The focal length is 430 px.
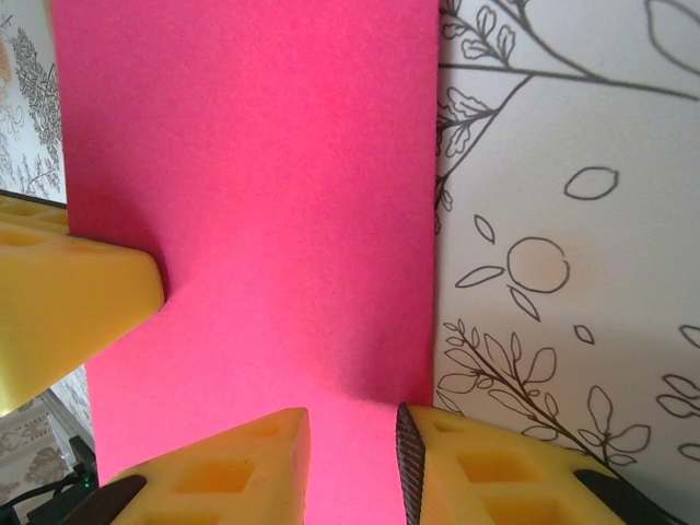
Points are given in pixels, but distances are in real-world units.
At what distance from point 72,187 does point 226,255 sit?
0.049 meters

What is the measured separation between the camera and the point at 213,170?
0.302 ft

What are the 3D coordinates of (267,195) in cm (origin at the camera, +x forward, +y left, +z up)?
(8.7, 1.8, 1.4)

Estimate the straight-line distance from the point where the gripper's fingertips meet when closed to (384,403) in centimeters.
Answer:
0.9

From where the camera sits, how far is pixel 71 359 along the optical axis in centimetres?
9.3

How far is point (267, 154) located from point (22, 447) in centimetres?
80.9

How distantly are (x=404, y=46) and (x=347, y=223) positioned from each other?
3.1cm

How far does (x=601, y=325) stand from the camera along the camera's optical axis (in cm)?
5.9

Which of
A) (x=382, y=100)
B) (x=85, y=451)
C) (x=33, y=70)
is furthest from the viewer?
(x=85, y=451)

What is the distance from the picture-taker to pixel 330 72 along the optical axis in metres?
0.072

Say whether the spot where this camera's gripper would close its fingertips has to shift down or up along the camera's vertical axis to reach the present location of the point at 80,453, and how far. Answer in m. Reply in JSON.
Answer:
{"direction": "down", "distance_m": 0.179}

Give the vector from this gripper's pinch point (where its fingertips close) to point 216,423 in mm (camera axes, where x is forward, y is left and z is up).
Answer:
(22, 38, -8)

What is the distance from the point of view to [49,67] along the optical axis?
17.2 cm

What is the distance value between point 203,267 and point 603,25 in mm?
88

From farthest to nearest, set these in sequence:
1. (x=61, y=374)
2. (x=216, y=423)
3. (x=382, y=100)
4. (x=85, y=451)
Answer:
(x=85, y=451)
(x=216, y=423)
(x=61, y=374)
(x=382, y=100)

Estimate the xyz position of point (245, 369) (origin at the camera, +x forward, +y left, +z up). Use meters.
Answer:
(0.104, 0.026, -0.026)

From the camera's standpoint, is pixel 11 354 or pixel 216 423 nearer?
pixel 11 354

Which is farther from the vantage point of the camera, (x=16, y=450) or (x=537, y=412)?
(x=16, y=450)

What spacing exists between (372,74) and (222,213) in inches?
1.80

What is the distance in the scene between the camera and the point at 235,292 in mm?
99

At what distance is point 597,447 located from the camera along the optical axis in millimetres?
65

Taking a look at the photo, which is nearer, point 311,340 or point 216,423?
point 311,340

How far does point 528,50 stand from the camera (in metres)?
0.054

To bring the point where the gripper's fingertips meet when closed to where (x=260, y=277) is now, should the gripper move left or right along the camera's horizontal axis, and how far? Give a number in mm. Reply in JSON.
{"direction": "left", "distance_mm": 22}

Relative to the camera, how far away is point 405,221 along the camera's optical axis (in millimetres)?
74

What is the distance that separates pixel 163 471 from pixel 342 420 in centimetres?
4.2

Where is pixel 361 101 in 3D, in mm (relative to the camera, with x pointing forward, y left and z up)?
(71, -1, 27)
